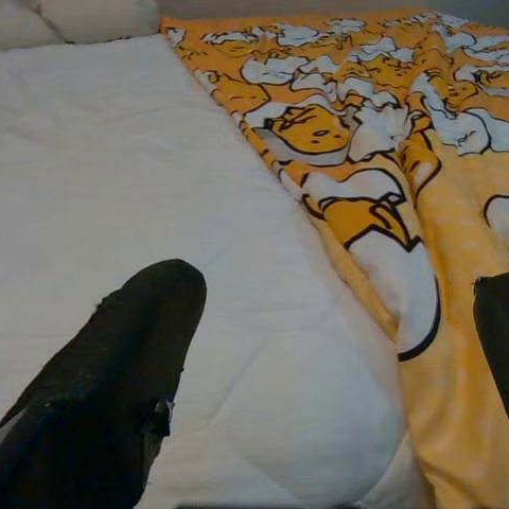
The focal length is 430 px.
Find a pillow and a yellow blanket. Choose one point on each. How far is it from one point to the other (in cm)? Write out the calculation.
Pillow: at (81, 21), depth ≈ 102.7 cm
Yellow blanket: at (453, 151), depth ≈ 53.2 cm
Difference across the image ≈ 83.8 cm
Depth difference = 102.7 - 53.2 = 49.5 cm
Straight-line distance = √(difference across the image² + depth difference²) = √(83.8² + 49.5²) = 97.3 cm
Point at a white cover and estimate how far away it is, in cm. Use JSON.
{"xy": [104, 167], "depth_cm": 54.1}
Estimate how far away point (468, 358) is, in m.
0.313
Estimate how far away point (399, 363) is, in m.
0.312
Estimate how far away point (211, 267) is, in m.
0.394
